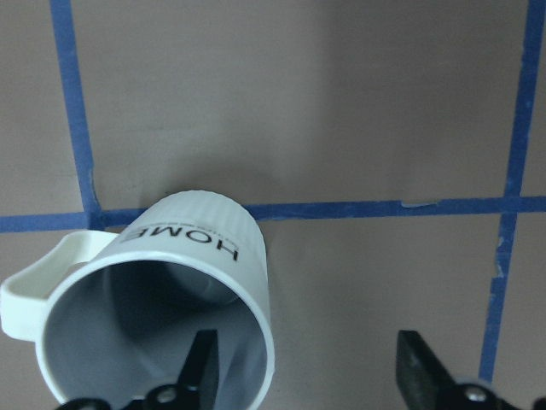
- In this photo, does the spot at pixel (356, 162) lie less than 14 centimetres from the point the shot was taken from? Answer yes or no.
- no
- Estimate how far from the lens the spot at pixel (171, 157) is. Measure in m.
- 0.218 metres
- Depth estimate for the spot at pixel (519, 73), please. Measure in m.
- 0.211 metres
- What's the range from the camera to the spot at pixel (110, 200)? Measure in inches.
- 8.8 inches
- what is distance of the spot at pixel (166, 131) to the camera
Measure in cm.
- 21.4 centimetres
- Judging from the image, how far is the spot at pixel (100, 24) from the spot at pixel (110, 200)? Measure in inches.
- 3.6 inches
